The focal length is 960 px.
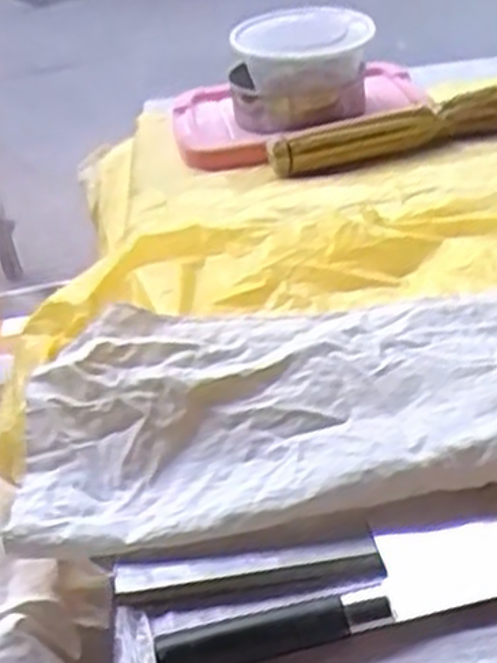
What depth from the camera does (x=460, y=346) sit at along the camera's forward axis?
0.607 metres

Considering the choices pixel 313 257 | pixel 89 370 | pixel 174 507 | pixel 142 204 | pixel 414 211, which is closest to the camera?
pixel 174 507

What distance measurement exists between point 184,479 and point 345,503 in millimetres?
96

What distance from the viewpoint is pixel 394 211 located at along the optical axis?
0.766 meters

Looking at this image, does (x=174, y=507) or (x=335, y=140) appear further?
(x=335, y=140)

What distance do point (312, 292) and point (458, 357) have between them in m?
0.126

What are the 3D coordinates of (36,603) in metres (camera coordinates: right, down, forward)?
(-0.129, 0.166, 0.589)

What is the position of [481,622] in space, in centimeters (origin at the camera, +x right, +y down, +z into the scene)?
(11.7, 14.6, 46.9)

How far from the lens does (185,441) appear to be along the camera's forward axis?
57.3cm

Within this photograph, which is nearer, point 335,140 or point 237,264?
point 237,264

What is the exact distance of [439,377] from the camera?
580 millimetres

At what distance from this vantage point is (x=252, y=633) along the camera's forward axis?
1.538ft

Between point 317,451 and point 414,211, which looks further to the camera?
point 414,211

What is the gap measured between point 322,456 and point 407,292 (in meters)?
0.174

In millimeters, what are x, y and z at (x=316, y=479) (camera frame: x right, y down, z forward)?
(37, 81, 524)

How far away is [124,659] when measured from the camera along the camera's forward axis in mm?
487

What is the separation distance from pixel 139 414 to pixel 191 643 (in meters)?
0.159

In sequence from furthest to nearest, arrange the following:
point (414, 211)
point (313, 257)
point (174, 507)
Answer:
1. point (414, 211)
2. point (313, 257)
3. point (174, 507)

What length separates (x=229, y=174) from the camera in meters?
0.957

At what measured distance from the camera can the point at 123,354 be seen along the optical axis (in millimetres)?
604

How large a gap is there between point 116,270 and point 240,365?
5.87 inches

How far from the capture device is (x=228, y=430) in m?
0.573

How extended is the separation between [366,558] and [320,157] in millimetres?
501
